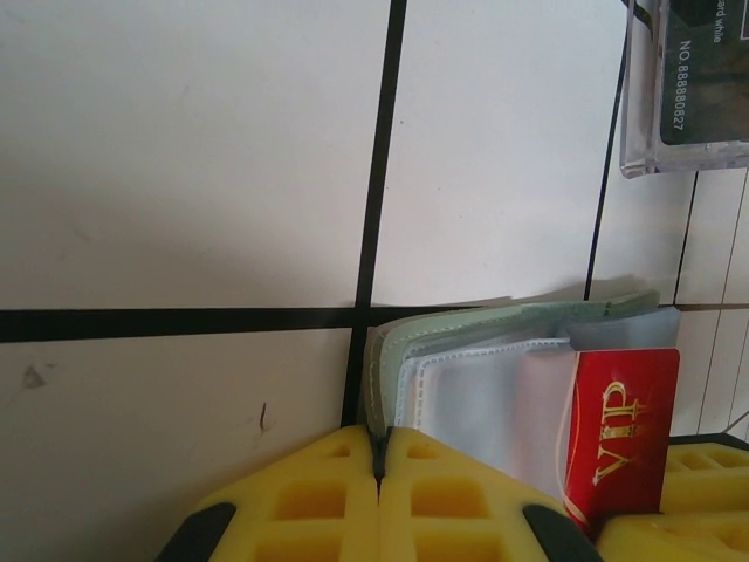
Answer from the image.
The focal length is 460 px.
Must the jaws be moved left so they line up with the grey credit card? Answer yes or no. no
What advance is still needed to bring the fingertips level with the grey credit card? Counting only the direction the gripper points, the grey credit card is ahead of the jaw tips by 9.5 cm.
